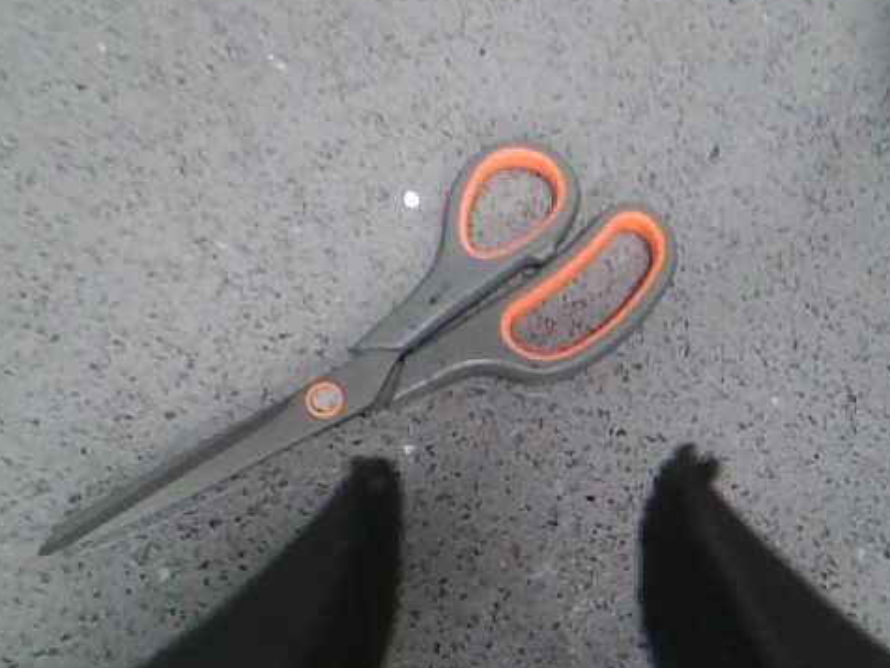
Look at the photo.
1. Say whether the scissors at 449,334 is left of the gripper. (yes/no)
yes
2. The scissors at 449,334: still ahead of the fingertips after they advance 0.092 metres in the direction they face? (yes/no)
yes
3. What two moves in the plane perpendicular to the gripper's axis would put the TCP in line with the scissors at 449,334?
left 0.021 metres, down 0.045 metres
